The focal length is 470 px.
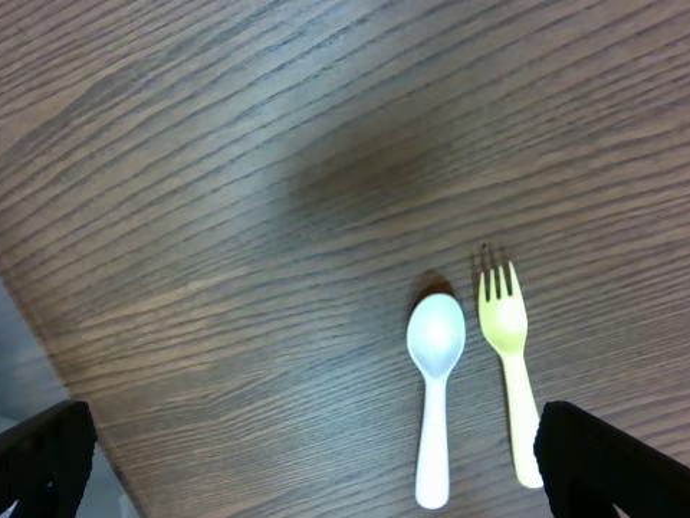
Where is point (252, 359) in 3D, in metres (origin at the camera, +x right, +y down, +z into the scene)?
(-0.057, 0.062, 0.284)

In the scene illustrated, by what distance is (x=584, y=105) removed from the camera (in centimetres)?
23.6

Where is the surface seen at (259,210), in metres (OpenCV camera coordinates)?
(-0.047, -0.026, 0.253)

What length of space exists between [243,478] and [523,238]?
23.9 centimetres

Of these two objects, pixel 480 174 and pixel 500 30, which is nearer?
pixel 500 30

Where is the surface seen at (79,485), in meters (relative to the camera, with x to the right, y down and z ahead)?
(-0.052, 0.045, 0.088)

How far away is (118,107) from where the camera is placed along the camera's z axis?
0.23 meters

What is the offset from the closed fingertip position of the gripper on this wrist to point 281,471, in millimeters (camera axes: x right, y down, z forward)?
(-36, 110, 219)

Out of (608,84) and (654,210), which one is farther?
(654,210)

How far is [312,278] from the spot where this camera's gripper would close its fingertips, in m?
0.17

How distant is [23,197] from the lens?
24.9 cm

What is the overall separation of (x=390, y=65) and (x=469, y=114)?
0.152 feet

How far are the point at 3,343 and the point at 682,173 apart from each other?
401 mm

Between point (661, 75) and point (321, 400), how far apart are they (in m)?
0.25

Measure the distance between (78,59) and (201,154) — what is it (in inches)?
3.04

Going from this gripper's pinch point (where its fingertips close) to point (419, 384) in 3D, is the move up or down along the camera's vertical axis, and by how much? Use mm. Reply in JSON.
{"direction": "down", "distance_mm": 43}

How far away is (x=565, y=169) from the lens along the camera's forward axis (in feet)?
0.81

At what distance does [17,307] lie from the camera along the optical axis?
0.894ft

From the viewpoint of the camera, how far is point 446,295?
0.26m

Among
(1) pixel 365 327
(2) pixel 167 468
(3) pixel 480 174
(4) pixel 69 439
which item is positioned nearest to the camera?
(4) pixel 69 439

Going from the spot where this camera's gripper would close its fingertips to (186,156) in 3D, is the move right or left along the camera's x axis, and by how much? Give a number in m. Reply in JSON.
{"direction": "left", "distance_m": 0.077}

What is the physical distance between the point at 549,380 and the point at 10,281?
0.33 m

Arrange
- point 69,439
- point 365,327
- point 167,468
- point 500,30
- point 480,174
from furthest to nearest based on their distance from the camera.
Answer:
point 167,468, point 365,327, point 480,174, point 500,30, point 69,439

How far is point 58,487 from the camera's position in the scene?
0.08 m

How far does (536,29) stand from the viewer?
0.22 m

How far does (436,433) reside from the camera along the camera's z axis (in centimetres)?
29.2
